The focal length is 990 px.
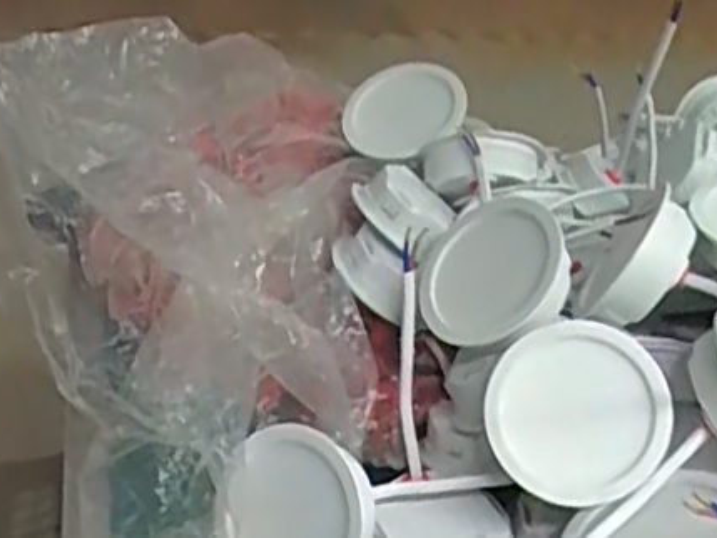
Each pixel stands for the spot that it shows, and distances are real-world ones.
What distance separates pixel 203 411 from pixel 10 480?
3.862 ft

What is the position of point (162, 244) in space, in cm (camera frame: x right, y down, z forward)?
(-8.1, -1.0, 41.7)

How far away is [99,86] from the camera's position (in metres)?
0.39

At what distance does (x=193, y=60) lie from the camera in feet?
1.44

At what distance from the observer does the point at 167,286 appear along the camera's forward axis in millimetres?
458

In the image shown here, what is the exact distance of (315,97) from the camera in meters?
0.56

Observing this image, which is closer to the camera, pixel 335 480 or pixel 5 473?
pixel 335 480

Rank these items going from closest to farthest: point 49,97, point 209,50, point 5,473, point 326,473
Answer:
point 49,97 → point 326,473 → point 209,50 → point 5,473

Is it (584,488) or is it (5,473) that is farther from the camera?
(5,473)

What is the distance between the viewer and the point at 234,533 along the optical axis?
39.0 cm

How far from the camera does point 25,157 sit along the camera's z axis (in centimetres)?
40.2

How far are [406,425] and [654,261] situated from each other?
125 millimetres

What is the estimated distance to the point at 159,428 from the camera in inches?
16.07

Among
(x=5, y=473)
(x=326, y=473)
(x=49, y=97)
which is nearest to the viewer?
(x=49, y=97)

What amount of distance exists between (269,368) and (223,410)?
1.48 inches

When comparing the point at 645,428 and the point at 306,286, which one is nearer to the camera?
the point at 645,428

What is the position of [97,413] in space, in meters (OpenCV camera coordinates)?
(-0.112, 0.062, 0.432)

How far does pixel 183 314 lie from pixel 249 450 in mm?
79

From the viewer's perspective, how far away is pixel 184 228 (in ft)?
1.37

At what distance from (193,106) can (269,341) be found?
0.11 meters

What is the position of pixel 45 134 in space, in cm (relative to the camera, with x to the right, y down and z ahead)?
(-11.9, -5.1, 38.1)

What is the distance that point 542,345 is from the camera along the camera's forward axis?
15.65 inches

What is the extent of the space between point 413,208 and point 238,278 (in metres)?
0.09
